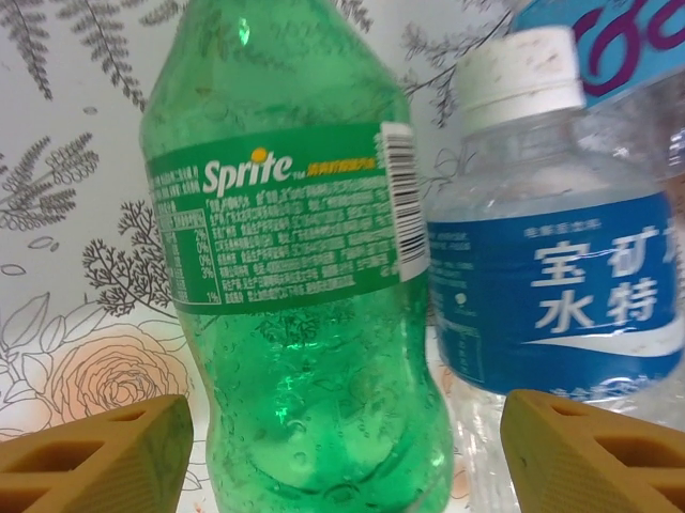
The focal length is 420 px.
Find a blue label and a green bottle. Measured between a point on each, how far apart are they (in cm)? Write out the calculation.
Blue label: pixel (554, 304), depth ≈ 9.5 cm
Green bottle: pixel (276, 139), depth ≈ 7.2 cm
Difference across the image ≈ 6.7 cm
Depth difference = 9.5 − 7.2 = 2.3 cm
Straight-line distance = √(difference across the image² + depth difference²) = √(6.7² + 2.3²) = 7.1 cm
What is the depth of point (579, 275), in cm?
9.3
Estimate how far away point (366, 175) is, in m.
0.078
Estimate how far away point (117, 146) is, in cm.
11.9
